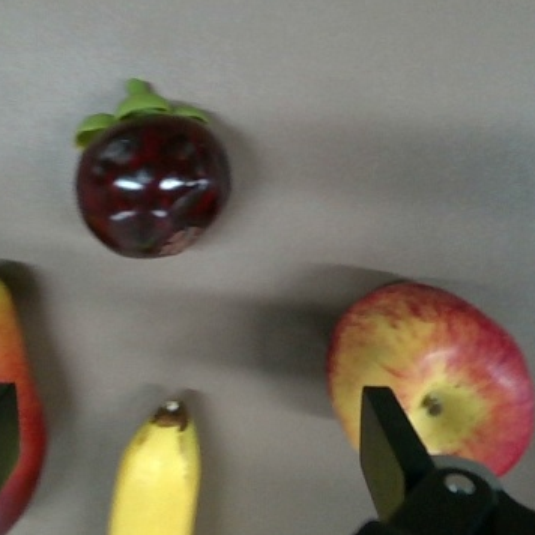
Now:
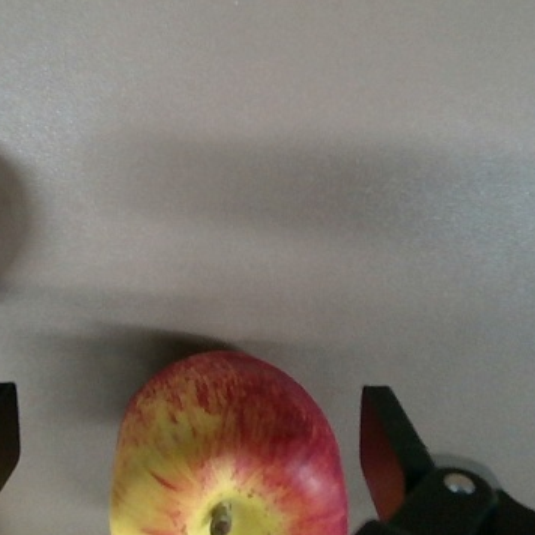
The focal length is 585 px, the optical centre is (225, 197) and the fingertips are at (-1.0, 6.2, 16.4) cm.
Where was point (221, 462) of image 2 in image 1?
[437, 358]
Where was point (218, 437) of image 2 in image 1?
[433, 339]
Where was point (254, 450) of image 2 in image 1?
[462, 350]
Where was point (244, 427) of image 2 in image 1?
[453, 332]
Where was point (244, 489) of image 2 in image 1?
[453, 380]
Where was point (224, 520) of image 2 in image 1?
[437, 404]
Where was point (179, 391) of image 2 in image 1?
[392, 308]
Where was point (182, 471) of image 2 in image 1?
[407, 363]
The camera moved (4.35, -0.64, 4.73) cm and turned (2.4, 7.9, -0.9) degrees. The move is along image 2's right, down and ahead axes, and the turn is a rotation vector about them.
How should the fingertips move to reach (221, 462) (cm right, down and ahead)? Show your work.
In image 1: (437, 358)
Lens distortion: small
Corrected for the turn = (437, 358) rotated by (-2.4, -7.9, 0.9) degrees = (349, 381)
Shift in x = 349 − 221 = 128 px
Pixels from centre = 349 − 225 = 124 px
Depth = (focal length × move right − pixels from centre × move ahead) ÷ shift = (585 × 4.35 − 124 × 4.73) ÷ 128 = (2544.75 − 586.52) ÷ 128 = 1958.23 ÷ 128 = 15.3 cm
Right of the camera = (x − centre x) × depth ÷ focal length = (221 − 225) × 15.3 ÷ 585 = -0.1 cm
Down from the camera = (y − centre y) × depth ÷ focal length = (462 − 197) × 15.3 ÷ 585 = 6.9 cm
From the fingertips = (right, down, depth) − fingertips = (-0.1, 6.9, 15.3) − (-1.0, 6.2, 16.4) = (0.9, 0.7, -1.1) cm
Between the fingers? yes
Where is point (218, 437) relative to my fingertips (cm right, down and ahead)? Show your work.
In image 1: (433, 339)
Lens distortion: small
Corrected for the turn = (433, 339) rotated by (-2.4, -7.9, 0.9) degrees = (345, 362)
Shift in x = 345 − 218 = 127 px
Pixels from centre = 345 − 225 = 120 px
Depth = (focal length × move right − pixels from centre × move ahead) ÷ shift = (585 × 4.35 − 120 × 4.73) ÷ 127 = (2544.75 − 567.6) ÷ 127 = 1977.15 ÷ 127 = 15.6 cm
Right of the camera = (x − centre x) × depth ÷ focal length = (218 − 225) × 15.6 ÷ 585 = -0.2 cm
Down from the camera = (y − centre y) × depth ÷ focal length = (437 − 197) × 15.6 ÷ 585 = 6.4 cm
From the fingertips = (right, down, depth) − fingertips = (-0.2, 6.4, 15.6) − (-1.0, 6.2, 16.4) = (0.8, 0.2, -0.8) cm
Between the fingers? yes
